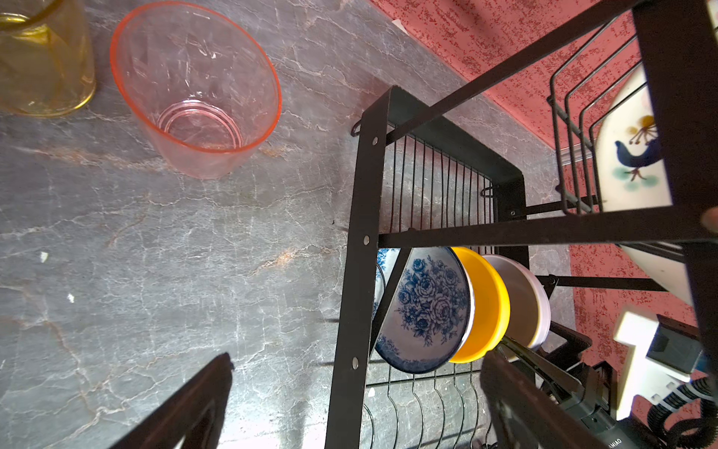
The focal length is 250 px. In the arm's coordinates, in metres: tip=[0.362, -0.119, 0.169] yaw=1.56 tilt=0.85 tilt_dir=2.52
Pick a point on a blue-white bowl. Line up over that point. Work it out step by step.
Blue-white bowl: pixel (430, 315)
Where the gripper would land: (256, 316)
Error right in the image ≈ 0.159 m
Error up in the image ≈ -0.004 m
Image right, in the arm's axes = (cos(yaw), sin(yaw)) = (cos(1.56), sin(1.56)) = (0.011, 1.000)
Image up, in the arm's axes = (-sin(yaw), cos(yaw)) = (-1.000, 0.011)
Move = error right × image right + error up × image up = 0.159 × (0.011, 1.000) + (-0.004) × (-1.000, 0.011) = (0.006, 0.159) m
New position = tip + move = (0.362, -0.119) + (0.006, 0.159) = (0.368, 0.040) m
Distance to move = √(0.006² + 0.159²) = 0.159 m
Lined up before moving (within 0.02 m)? 0.159 ≥ 0.02, so no
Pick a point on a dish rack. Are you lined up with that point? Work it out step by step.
Dish rack: pixel (460, 204)
Where the gripper would land: (256, 316)
Error right in the image ≈ 0.304 m
Error up in the image ≈ 0.138 m
Image right, in the arm's axes = (cos(yaw), sin(yaw)) = (cos(1.56), sin(1.56)) = (0.011, 1.000)
Image up, in the arm's axes = (-sin(yaw), cos(yaw)) = (-1.000, 0.011)
Move = error right × image right + error up × image up = 0.304 × (0.011, 1.000) + 0.138 × (-1.000, 0.011) = (-0.135, 0.306) m
New position = tip + move = (0.362, -0.119) + (-0.135, 0.306) = (0.227, 0.187) m
Distance to move = √((-0.135)² + 0.306²) = 0.334 m
Lined up (within 0.02 m)? 0.334 ≥ 0.02, so no
